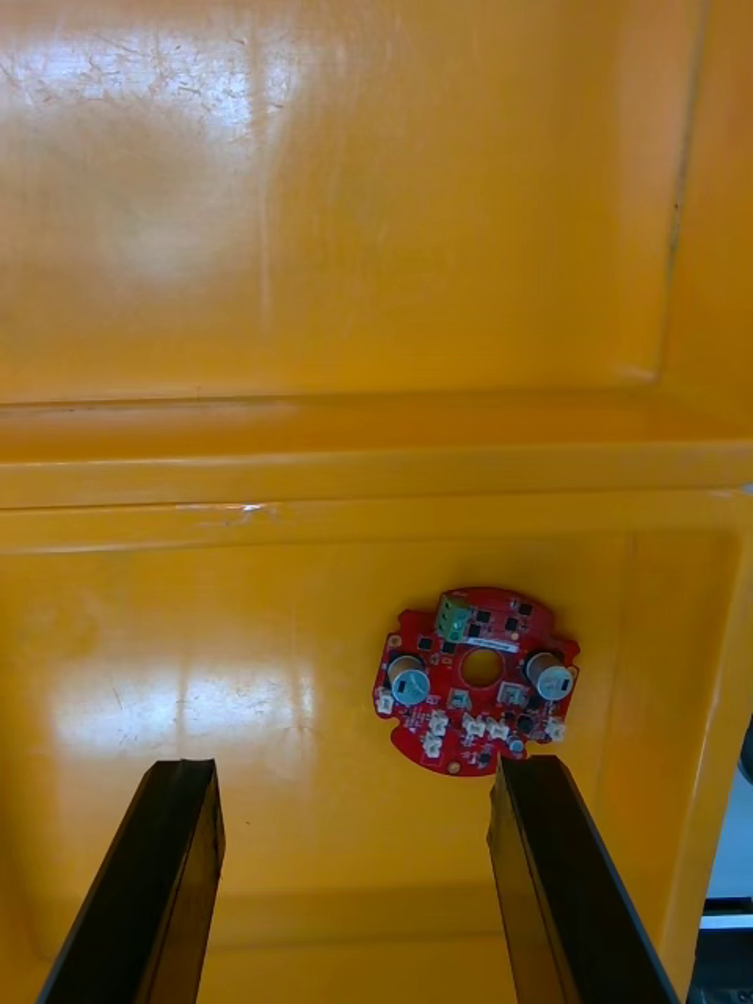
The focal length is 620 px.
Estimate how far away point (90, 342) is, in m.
0.232
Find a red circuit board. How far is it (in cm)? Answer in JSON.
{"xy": [447, 719], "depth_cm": 27.7}
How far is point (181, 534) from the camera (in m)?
0.190
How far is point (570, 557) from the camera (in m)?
0.270
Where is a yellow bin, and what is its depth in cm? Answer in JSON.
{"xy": [259, 342], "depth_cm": 23.4}
